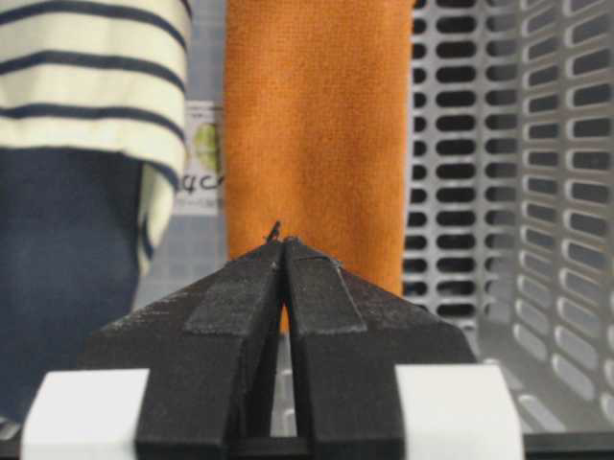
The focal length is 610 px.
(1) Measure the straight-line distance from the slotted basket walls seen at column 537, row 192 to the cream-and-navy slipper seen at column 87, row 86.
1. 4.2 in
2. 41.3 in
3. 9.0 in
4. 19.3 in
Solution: 3. 9.0 in
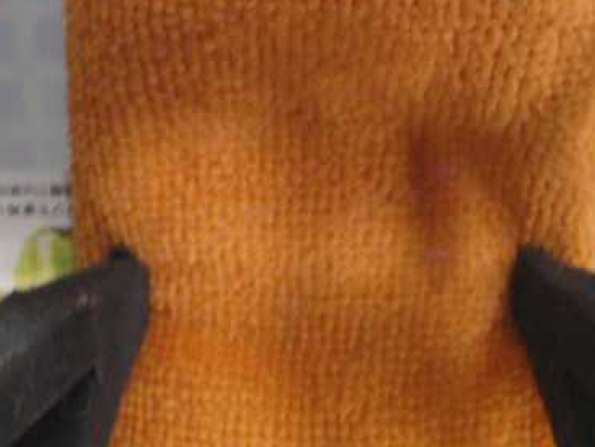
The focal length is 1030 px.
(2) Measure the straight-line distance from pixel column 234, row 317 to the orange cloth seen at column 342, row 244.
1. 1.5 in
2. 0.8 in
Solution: 2. 0.8 in
